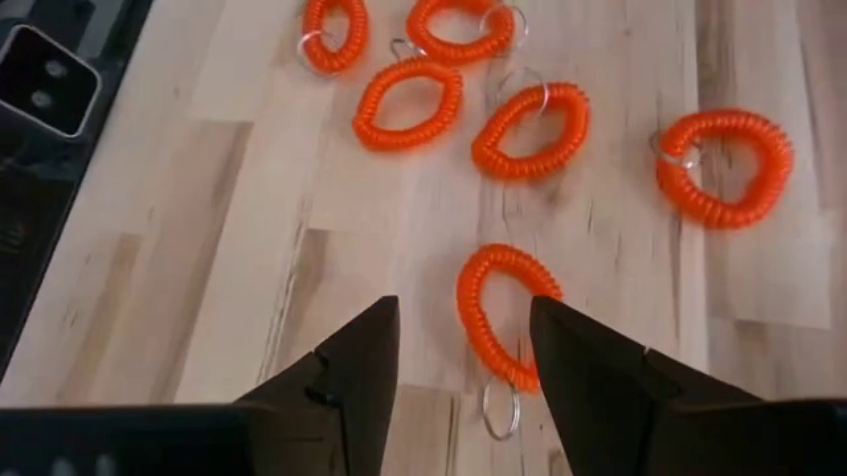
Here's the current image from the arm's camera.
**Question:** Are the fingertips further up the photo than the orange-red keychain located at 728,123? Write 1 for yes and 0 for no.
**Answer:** 0

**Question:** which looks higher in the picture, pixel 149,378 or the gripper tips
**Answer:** the gripper tips

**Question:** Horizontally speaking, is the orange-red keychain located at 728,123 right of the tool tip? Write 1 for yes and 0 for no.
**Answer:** 1

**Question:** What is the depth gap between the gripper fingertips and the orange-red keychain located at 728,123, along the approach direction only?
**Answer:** 95 mm

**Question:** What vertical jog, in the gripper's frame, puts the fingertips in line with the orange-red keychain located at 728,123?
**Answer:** up 38 mm

